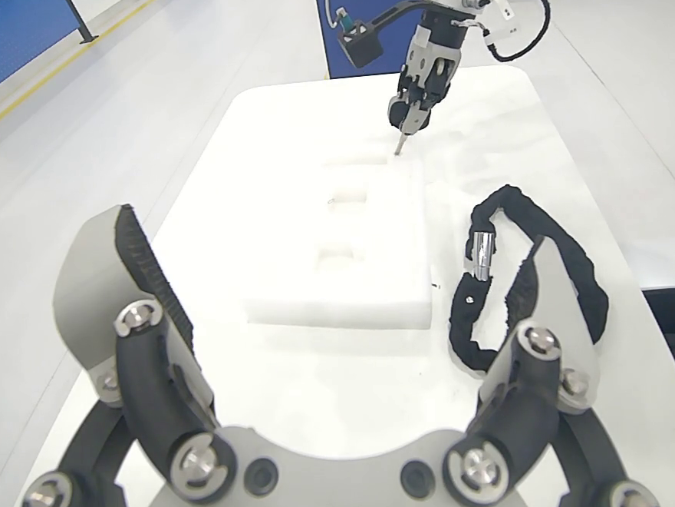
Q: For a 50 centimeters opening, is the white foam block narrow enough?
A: yes
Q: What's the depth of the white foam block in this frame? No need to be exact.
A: 43 centimeters
